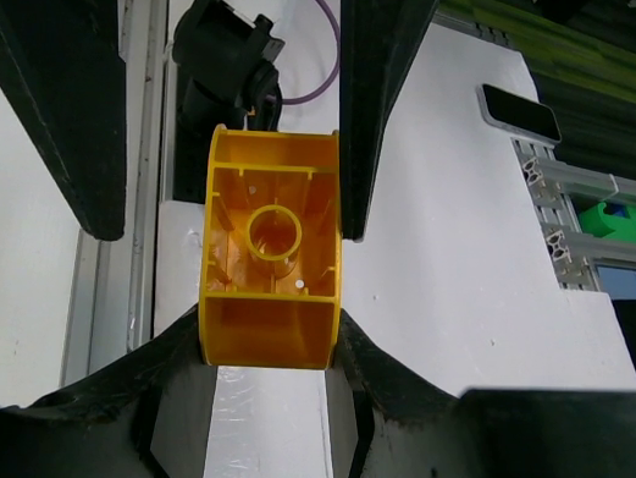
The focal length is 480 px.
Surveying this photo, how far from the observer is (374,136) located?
0.321 feet

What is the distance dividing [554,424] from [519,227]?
68.0cm

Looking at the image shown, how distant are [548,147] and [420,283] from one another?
15.93 inches

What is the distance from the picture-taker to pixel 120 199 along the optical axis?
0.12m

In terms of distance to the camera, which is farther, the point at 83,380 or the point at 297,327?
the point at 297,327

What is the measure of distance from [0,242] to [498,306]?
520mm

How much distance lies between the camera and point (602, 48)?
3.81m

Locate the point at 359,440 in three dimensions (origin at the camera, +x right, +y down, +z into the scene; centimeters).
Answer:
(0.7, 3.3, 7.9)

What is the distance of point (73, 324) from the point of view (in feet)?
1.22

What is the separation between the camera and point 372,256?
532 mm

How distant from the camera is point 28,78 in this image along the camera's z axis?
0.09 m

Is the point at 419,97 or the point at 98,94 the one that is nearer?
the point at 98,94

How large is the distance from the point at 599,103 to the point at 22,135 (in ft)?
12.31

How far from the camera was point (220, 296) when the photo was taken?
0.11 meters

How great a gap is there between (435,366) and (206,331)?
42.4 centimetres

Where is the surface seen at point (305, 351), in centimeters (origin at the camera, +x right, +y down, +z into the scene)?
(-0.3, 2.9, 12.3)

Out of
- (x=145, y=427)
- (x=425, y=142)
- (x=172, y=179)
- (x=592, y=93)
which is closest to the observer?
(x=145, y=427)

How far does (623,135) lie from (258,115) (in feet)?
11.67

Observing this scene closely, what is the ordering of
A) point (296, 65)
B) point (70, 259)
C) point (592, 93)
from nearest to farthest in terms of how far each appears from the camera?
point (70, 259), point (296, 65), point (592, 93)

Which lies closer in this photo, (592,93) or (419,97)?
(419,97)

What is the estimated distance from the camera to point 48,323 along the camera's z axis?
36.0 cm

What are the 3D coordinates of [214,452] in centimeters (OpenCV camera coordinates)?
(-8.2, 16.8, 36.5)

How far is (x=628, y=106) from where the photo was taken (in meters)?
3.52
